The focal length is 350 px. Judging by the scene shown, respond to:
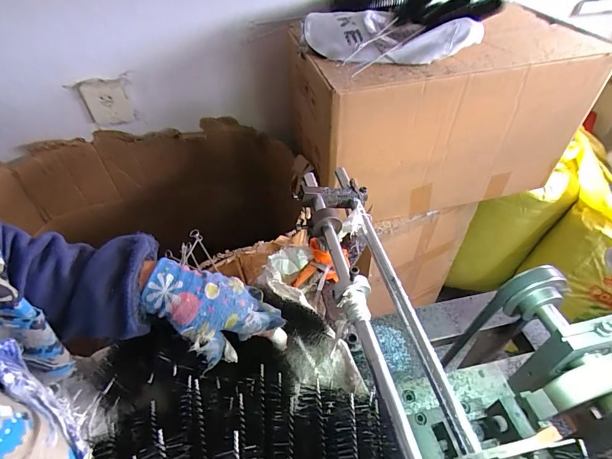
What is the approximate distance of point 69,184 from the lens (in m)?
0.919

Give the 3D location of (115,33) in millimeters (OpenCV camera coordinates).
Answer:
(-399, -411, 731)

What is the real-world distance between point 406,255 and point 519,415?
0.521m

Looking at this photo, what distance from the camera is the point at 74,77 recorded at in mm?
762

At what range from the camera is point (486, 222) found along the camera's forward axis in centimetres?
99.5

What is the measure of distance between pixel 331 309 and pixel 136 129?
2.250 feet

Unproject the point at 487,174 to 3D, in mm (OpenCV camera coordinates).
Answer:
(366, -110, 701)

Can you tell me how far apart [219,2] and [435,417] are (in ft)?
3.845

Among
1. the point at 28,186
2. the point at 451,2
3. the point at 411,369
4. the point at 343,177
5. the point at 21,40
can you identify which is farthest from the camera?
the point at 28,186

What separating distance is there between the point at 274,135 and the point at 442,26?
1.411ft

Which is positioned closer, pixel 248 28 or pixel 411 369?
pixel 411 369

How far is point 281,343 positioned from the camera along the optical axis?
38.2 cm

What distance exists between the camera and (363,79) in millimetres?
542

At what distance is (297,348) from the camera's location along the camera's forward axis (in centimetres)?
42.3

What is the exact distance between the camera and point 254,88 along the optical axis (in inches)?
30.49

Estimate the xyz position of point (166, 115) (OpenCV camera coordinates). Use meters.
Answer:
(-0.342, -0.280, 0.856)

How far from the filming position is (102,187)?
95.5cm

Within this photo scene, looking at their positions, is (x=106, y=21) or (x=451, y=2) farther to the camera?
(x=106, y=21)

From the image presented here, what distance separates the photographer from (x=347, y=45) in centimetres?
60.6

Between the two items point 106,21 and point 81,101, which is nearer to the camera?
point 106,21

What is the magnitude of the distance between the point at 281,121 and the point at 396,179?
0.310 meters

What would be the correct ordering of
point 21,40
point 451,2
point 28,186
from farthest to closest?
point 28,186 → point 21,40 → point 451,2

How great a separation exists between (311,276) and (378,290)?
1.445 ft
